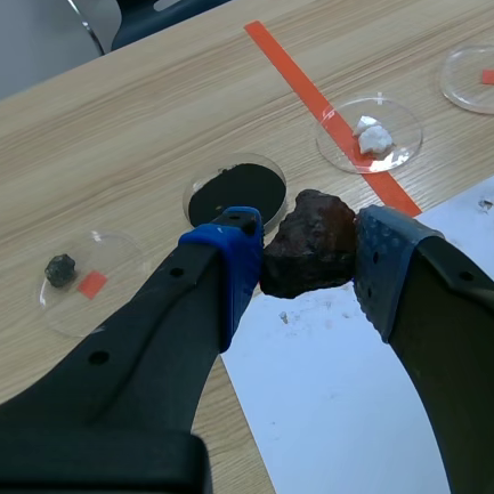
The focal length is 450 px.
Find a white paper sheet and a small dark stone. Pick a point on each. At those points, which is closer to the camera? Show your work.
White paper sheet: pixel (354, 369), depth ≈ 29.0 cm
Small dark stone: pixel (61, 270), depth ≈ 35.5 cm
Compare the depths: 29.0 < 35.5
Closer: white paper sheet
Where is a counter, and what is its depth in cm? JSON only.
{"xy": [34, 163], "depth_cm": 45.8}
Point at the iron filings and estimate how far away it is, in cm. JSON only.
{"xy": [233, 189], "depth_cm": 38.8}
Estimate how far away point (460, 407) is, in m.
0.096
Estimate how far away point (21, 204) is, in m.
0.428
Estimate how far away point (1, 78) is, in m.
1.017
